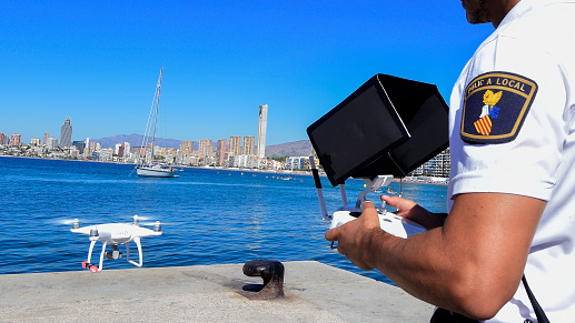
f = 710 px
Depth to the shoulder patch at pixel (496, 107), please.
It's about 99.3 centimetres away.
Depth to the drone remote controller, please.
It's about 124.8 centimetres away.
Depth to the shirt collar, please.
It's about 113.9 centimetres away.
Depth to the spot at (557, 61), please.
It's about 102.8 centimetres away.
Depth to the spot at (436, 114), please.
It's about 163.9 centimetres away.
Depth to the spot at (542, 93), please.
It's about 100.1 centimetres away.
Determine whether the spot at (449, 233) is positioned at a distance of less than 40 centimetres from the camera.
No
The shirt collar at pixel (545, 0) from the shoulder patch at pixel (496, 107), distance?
I'd say 25.1 centimetres.
